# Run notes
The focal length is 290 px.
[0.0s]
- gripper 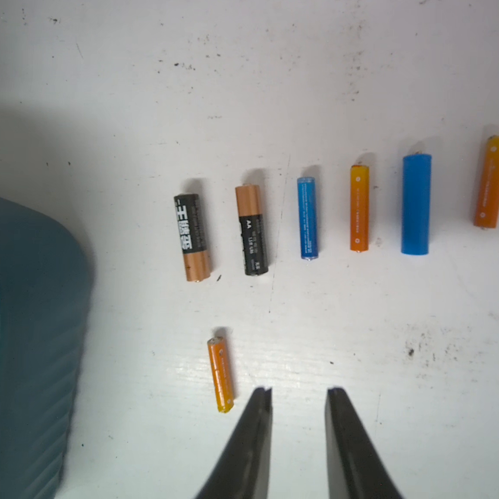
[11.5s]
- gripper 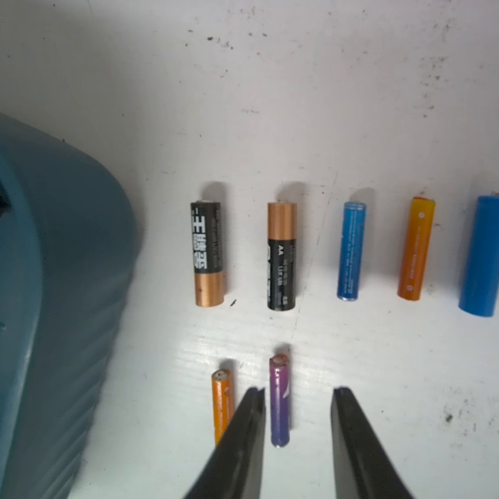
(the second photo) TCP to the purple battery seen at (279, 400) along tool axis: 4 centimeters
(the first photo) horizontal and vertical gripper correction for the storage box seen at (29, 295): 13 centimeters to the left, 0 centimeters up
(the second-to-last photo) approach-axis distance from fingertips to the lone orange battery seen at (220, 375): 6 centimeters
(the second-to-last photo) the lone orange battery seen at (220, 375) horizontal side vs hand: Left
